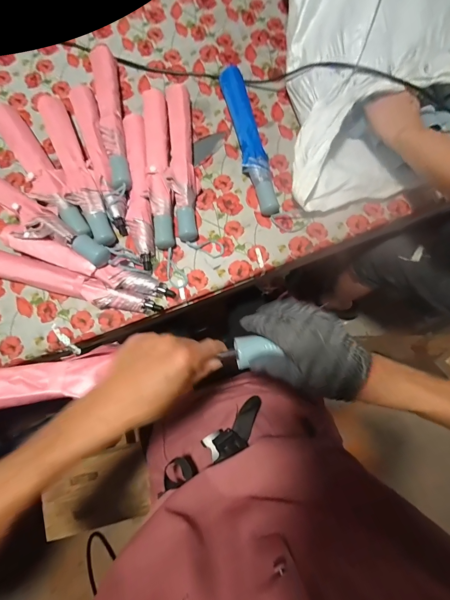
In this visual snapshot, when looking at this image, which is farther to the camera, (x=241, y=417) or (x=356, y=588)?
(x=241, y=417)

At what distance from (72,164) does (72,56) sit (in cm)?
32.7

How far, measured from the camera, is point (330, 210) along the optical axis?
58.7cm

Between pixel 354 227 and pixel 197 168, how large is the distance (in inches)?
14.09

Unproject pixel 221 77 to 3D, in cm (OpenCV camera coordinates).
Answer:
(-0.7, -49.5, 63.1)

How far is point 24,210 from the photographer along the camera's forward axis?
1.758 ft

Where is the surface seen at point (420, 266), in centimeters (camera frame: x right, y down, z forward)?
(45.4, -7.7, 65.7)

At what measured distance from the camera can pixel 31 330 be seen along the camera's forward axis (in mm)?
543

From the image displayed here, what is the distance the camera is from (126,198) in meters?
0.59

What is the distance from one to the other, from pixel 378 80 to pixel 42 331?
31.41 inches

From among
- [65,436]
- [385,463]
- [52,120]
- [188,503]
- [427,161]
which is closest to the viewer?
[65,436]

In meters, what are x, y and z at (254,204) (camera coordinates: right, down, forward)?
(0.063, -0.204, 0.602)

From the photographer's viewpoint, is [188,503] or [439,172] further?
[439,172]

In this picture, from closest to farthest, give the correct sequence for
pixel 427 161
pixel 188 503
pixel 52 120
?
pixel 188 503 → pixel 427 161 → pixel 52 120

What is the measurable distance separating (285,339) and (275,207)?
353mm

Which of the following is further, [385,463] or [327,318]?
[385,463]

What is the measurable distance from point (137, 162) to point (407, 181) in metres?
0.56

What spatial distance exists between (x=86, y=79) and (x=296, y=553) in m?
0.93

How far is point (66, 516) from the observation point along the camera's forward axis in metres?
0.61

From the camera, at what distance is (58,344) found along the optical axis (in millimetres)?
539

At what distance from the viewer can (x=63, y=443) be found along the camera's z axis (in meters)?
0.26

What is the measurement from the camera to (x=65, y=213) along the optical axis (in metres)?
0.56

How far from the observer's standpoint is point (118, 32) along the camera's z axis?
0.69 m
